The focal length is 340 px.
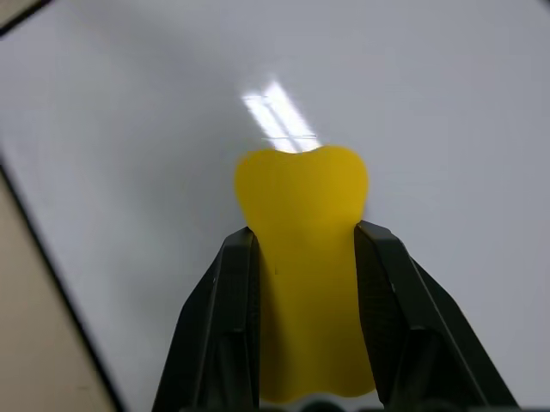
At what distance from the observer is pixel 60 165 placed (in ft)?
0.401

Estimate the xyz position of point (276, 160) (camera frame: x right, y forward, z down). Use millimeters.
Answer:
(2, 95, -13)

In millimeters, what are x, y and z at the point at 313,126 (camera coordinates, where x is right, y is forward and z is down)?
(15, 117, -27)

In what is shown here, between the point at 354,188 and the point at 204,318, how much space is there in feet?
0.178

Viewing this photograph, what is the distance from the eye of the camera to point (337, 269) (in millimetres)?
90

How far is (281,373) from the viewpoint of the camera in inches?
3.35

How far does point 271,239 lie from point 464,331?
0.048 m

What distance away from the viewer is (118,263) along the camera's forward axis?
114 mm

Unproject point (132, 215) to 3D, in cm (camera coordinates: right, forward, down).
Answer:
(-4.7, 11.7, 0.3)

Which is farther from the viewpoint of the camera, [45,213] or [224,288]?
[45,213]

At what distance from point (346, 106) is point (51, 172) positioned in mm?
108

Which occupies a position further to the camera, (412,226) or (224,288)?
(412,226)

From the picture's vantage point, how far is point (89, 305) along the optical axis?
11.2cm

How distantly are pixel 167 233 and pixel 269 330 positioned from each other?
5.0 centimetres

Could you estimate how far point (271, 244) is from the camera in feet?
0.299

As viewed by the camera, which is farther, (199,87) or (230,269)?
(199,87)

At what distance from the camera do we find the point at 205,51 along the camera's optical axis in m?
0.124

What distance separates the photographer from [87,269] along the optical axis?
114mm

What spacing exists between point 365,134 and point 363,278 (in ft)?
0.171

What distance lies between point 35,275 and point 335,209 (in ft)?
0.339

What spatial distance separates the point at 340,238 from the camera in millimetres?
92
